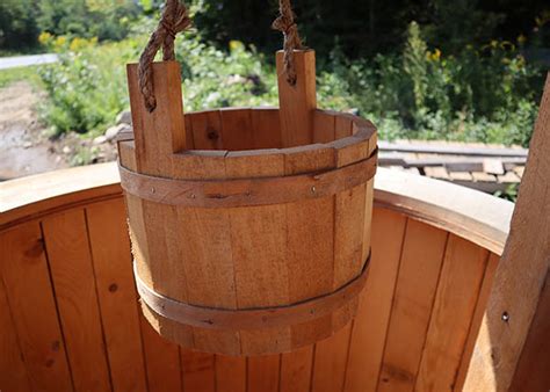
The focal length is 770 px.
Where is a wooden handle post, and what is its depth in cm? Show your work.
Position in the image: (159, 121)
Endpoints: (157, 174), (159, 63)
Size in the image = sqrt((159 - 157)**2 + (174 - 63)**2) = 111 px
Physical size ~ 11.8 cm
Distance from the camera = focal length * physical size / size in the image = 770 * 11.8 / 111 = 81.9 cm
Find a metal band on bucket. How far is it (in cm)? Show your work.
Position in the image: (247, 188)
Endpoints: (129, 193), (373, 176)
Size in the image = sqrt((373 - 129)**2 + (193 - 176)**2) = 245 px
Physical size ~ 25.9 cm
Distance from the camera = focal length * physical size / size in the image = 770 * 25.9 / 245 = 81.4 cm
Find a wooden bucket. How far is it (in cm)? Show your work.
Position in the image: (248, 217)
Endpoints: (176, 64), (281, 351)
Size in the image = sqrt((281 - 176)**2 + (351 - 64)**2) = 306 px
Physical size ~ 34.1 cm
Distance from the camera = focal length * physical size / size in the image = 770 * 34.1 / 306 = 85.8 cm
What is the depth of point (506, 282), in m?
0.827
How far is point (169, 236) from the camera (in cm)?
84.3
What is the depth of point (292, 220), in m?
0.835
